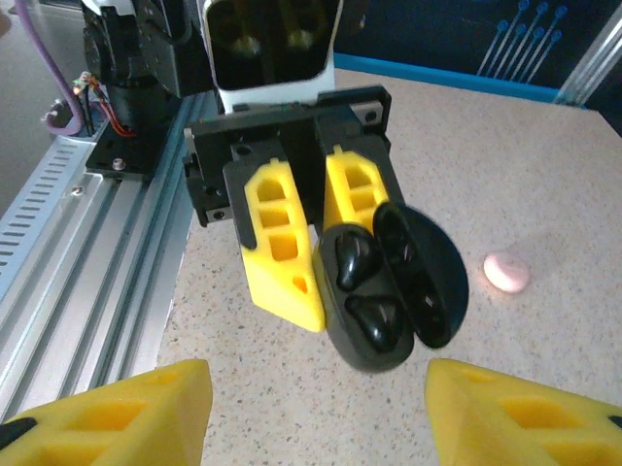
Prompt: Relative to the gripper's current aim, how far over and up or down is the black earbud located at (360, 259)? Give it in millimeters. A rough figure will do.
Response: 13 to the right and 14 up

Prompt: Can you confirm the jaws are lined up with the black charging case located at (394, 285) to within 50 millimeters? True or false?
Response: true

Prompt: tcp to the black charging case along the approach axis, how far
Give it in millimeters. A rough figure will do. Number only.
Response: 35

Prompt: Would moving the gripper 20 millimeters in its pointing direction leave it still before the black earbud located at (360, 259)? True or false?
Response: true

